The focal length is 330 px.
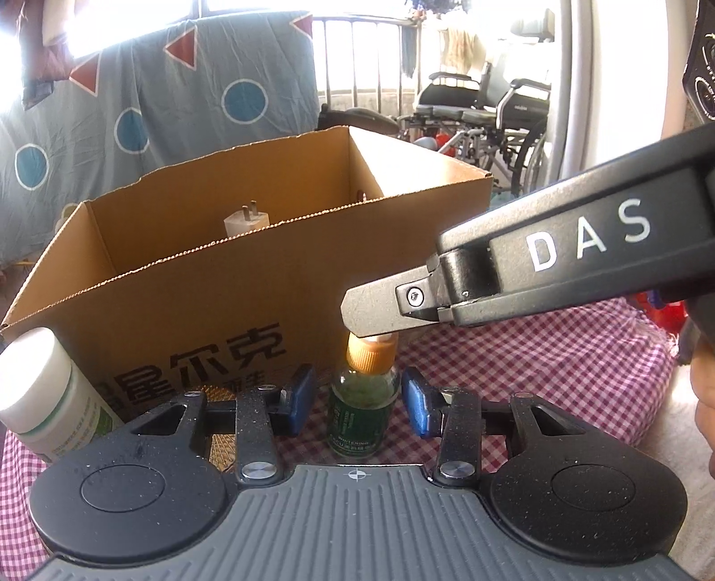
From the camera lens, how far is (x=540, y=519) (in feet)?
0.14

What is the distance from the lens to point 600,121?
0.70 meters

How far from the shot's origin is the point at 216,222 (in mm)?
309

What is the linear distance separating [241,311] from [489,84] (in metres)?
1.63

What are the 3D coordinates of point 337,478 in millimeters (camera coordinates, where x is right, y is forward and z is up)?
(-4, 61, -37)

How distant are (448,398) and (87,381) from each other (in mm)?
149

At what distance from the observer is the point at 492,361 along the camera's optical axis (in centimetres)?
20.2

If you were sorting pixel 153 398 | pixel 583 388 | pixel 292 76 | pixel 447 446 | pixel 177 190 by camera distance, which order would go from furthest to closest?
pixel 292 76 → pixel 177 190 → pixel 583 388 → pixel 153 398 → pixel 447 446

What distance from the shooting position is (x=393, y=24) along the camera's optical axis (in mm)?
1251

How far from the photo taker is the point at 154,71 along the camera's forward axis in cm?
92.4

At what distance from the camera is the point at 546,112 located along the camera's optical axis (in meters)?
1.01

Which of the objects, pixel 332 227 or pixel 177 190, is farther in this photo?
pixel 177 190

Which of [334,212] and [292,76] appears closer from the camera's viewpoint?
[334,212]

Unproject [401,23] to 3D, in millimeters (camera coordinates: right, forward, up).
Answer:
(210, 1255, 1347)

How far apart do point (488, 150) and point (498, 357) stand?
1055 millimetres

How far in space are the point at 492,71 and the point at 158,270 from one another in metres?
1.67

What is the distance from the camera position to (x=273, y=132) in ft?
4.32

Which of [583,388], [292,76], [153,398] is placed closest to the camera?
[153,398]

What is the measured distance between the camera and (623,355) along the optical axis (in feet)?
0.64

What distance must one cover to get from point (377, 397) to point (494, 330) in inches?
5.39

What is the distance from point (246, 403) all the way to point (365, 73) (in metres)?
1.70

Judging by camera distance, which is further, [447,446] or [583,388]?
[583,388]

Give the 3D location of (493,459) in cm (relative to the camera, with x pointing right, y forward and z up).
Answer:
(6.9, 14.6, -8.4)
